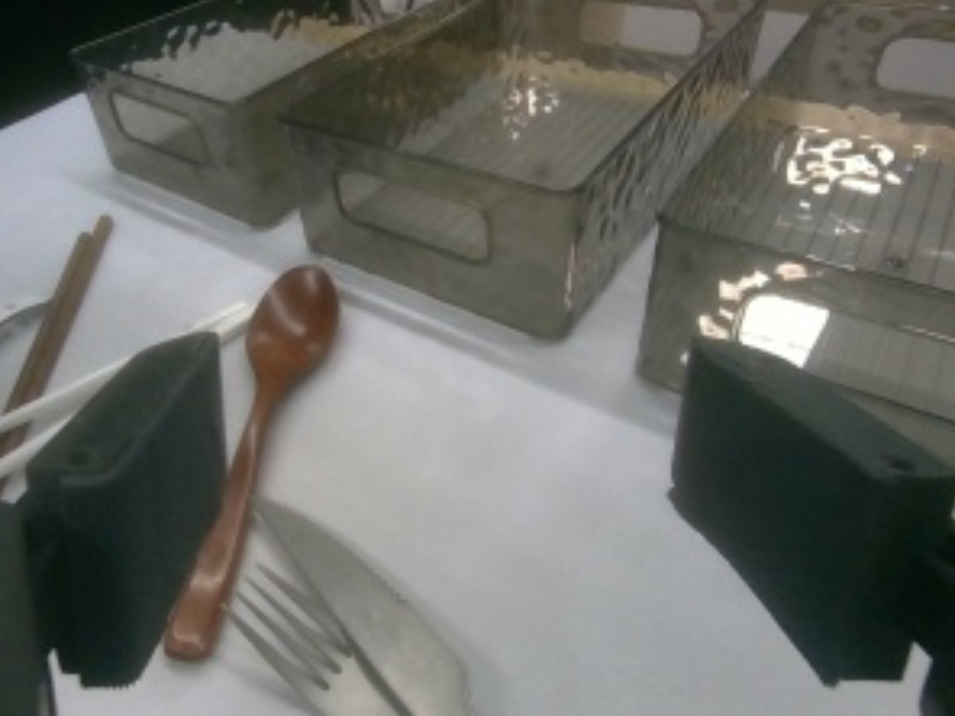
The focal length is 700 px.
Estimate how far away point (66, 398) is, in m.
0.308
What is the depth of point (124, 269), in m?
0.383
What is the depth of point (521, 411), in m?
0.281
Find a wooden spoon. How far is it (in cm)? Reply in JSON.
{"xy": [295, 320], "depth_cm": 30.7}
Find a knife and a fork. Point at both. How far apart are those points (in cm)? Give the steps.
Knife: pixel (424, 672), depth ≈ 20.0 cm
Fork: pixel (314, 659), depth ≈ 21.3 cm
Offset in the image plane ≈ 3.3 cm
Depth offset = 21.3 - 20.0 = 1.3 cm
Straight-line distance = √(offset in the image plane² + depth offset²) = √(3.3² + 1.3²) = 3.5 cm
